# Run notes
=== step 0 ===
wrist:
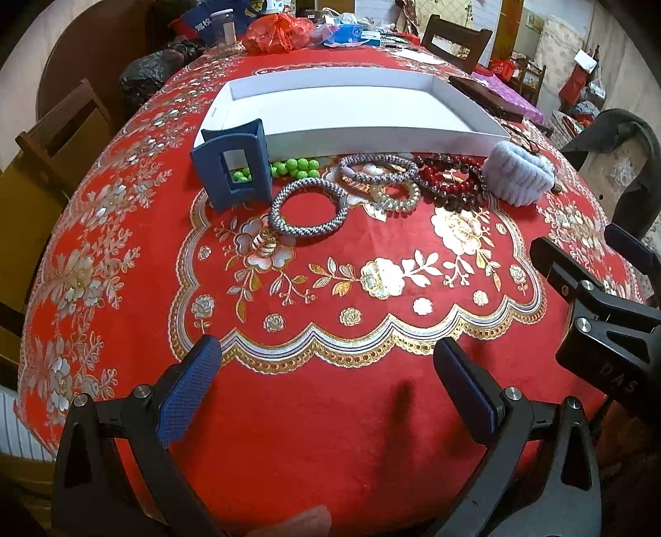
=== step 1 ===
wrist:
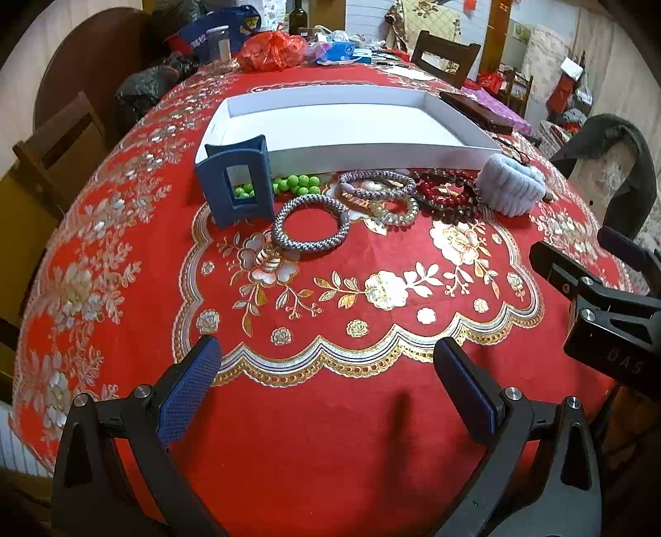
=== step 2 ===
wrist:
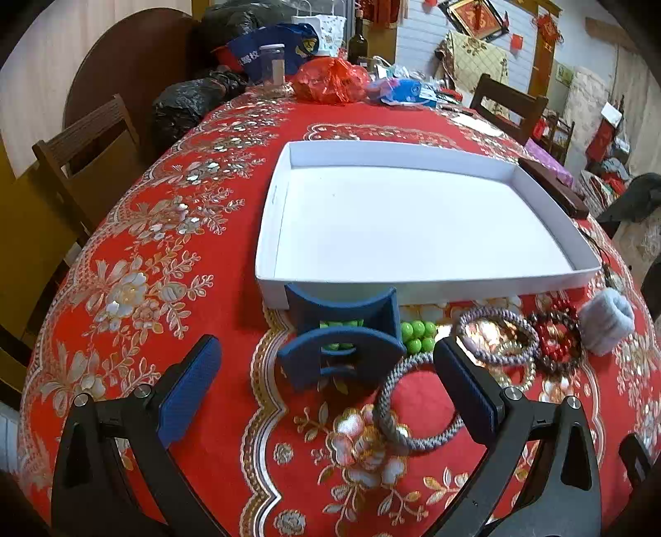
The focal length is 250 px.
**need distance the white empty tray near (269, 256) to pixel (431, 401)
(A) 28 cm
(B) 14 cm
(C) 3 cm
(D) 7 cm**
B

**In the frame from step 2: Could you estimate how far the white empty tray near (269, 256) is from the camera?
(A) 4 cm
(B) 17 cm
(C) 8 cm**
B

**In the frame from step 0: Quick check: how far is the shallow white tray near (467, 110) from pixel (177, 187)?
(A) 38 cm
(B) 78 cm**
A

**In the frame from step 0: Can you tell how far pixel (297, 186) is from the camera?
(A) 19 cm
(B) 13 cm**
A

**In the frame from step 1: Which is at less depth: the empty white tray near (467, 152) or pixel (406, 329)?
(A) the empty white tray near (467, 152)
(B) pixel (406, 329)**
B

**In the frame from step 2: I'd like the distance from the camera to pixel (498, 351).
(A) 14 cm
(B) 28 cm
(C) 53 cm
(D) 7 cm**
A

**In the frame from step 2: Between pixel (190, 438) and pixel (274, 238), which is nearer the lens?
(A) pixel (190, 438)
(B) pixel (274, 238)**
A

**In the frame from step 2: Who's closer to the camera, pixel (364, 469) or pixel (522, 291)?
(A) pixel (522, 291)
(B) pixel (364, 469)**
B

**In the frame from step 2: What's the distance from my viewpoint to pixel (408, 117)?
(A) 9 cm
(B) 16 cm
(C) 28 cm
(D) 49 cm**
D

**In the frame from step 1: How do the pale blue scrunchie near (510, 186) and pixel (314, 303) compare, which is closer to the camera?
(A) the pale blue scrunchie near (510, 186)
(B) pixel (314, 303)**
B

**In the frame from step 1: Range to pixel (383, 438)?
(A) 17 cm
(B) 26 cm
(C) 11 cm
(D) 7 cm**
C

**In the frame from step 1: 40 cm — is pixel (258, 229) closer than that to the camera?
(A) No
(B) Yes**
B

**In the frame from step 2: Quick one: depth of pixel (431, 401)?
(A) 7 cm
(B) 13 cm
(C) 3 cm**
B

